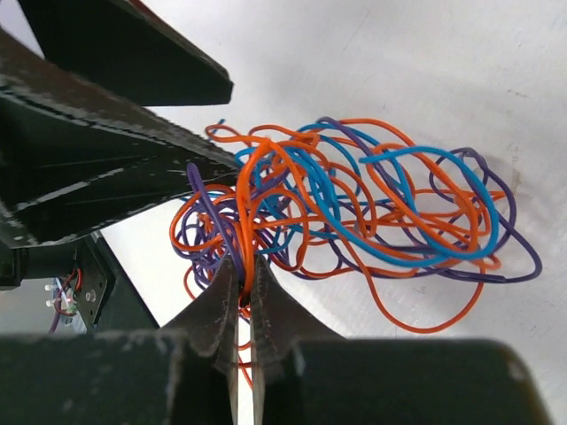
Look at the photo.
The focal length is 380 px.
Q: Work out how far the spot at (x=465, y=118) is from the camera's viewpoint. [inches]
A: Approximately 7.4 in.
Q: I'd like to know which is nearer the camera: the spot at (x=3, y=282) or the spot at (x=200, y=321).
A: The spot at (x=200, y=321).
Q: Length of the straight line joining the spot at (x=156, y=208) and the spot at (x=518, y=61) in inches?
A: Approximately 11.4 in.
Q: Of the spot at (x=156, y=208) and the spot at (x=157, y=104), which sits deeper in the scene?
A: The spot at (x=156, y=208).
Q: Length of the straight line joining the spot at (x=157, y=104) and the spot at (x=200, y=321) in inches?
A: Approximately 4.9 in.
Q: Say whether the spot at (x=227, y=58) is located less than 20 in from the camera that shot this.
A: Yes.
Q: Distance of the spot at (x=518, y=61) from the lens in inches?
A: Approximately 7.0 in.
